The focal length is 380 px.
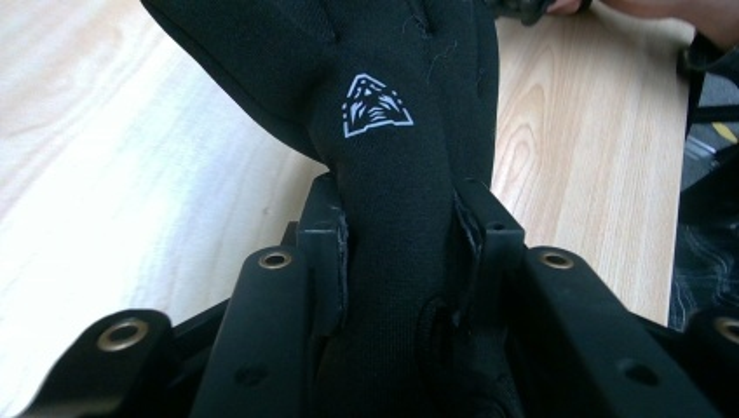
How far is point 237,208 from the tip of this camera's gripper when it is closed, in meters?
0.108

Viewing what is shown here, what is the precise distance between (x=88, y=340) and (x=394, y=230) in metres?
0.059

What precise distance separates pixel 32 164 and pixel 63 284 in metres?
0.061

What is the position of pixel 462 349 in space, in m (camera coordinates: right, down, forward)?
(0.021, 0.032, 0.086)

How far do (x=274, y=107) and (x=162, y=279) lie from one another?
0.110m

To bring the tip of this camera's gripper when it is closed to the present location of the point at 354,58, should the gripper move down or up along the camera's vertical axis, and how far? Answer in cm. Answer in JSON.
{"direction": "up", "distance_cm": 3.5}

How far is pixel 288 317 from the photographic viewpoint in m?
0.061

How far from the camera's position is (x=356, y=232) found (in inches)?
3.50

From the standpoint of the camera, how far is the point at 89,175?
17.9cm

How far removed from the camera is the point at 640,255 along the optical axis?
233 millimetres

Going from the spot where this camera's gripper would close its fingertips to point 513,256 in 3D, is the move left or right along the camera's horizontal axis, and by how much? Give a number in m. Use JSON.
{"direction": "right", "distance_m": 0.026}

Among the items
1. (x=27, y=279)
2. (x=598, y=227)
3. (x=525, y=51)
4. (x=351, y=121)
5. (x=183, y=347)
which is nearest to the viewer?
(x=183, y=347)

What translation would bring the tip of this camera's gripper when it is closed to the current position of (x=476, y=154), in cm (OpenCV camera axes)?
(2.9, -1.3, 1.1)

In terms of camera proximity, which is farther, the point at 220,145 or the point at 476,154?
the point at 220,145

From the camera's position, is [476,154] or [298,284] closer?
[298,284]

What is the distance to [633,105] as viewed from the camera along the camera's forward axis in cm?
27.7

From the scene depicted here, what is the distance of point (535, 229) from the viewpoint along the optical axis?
0.223m

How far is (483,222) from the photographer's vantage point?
82mm

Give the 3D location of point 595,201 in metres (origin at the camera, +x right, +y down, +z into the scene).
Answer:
(0.143, -0.005, 0.239)

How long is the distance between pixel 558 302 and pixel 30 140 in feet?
0.755

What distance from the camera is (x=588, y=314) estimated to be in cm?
6.1

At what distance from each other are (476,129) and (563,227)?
0.142 m

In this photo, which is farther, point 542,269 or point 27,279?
point 27,279

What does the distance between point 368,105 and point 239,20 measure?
0.126 ft

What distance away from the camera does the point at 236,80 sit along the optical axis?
0.103m

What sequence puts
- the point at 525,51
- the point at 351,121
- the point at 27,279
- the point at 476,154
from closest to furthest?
the point at 351,121, the point at 476,154, the point at 27,279, the point at 525,51

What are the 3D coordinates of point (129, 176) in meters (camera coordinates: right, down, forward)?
(-0.117, -0.016, 0.183)
